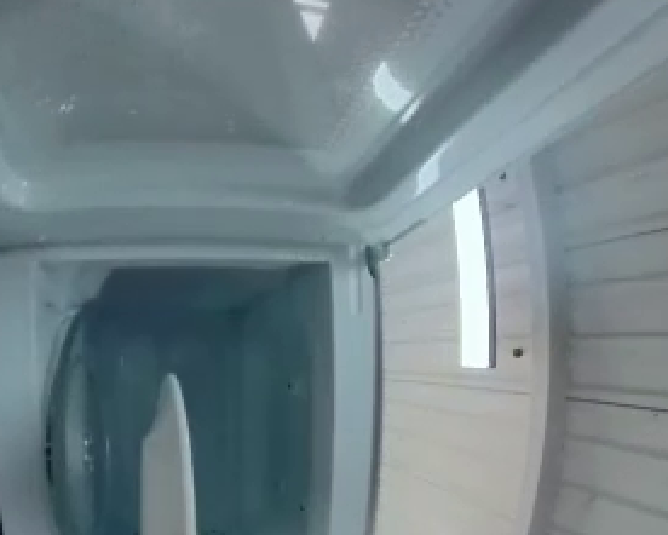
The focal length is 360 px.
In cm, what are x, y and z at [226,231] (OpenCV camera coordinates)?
(-5.5, -2.1, 19.6)

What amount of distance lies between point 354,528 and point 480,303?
1796 mm

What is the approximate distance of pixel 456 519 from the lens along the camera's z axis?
6.879ft

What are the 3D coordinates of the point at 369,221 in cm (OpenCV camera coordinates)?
(1.9, -2.5, 21.5)

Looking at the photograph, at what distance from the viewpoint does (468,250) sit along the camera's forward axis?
1.958 m

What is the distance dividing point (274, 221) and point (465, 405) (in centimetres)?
240.4

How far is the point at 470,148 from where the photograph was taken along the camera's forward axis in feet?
0.551

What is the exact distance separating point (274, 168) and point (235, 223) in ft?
0.131

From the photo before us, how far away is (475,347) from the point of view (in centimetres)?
184.3

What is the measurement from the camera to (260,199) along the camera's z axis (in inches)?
7.14

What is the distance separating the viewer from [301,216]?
0.198 m

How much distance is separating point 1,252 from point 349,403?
21.7cm

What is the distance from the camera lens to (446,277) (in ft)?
8.505

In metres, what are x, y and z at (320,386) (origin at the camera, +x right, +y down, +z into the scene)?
(-0.006, 0.071, 0.223)

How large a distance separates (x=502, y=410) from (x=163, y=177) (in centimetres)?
230.0

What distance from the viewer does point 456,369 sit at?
2.407 meters

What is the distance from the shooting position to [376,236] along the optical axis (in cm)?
23.0
